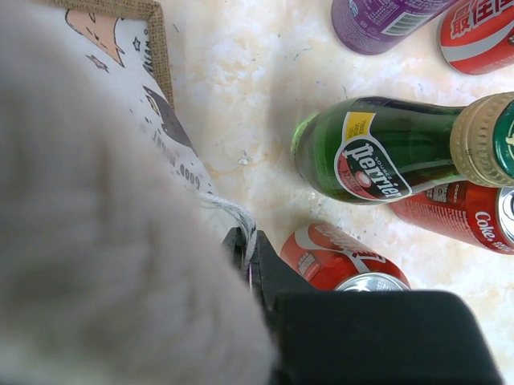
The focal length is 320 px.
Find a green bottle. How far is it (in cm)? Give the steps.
Location: (373, 150)
Opposite edges: (402, 101), (405, 197)
Size in the image = √((405 − 402)² + (197 − 101)²) = 96 px
True size ≈ 4.4 cm
Distance from the camera = focal length × true size / size in the image = 320 × 4.4 / 96 = 14.7 cm
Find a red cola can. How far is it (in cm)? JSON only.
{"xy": [470, 212], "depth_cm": 17.6}
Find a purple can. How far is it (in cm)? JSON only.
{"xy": [370, 27], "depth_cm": 21.4}
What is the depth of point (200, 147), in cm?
26.1
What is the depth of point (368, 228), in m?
0.278
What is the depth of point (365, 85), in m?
0.266
